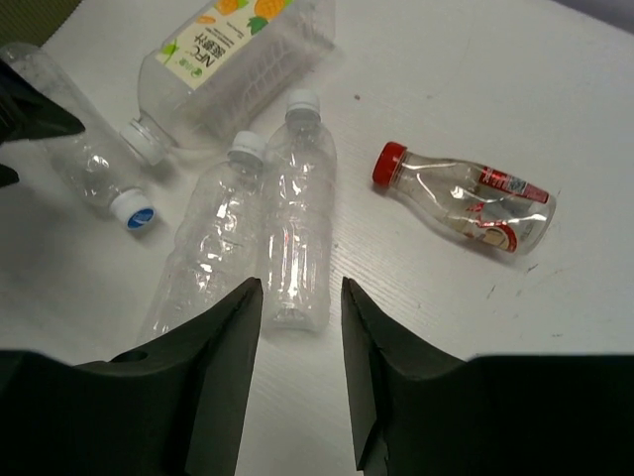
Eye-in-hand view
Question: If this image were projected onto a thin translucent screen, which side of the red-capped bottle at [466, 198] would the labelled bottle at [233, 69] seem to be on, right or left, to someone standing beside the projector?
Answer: left

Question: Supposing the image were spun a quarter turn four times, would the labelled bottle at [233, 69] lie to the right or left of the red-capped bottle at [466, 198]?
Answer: left

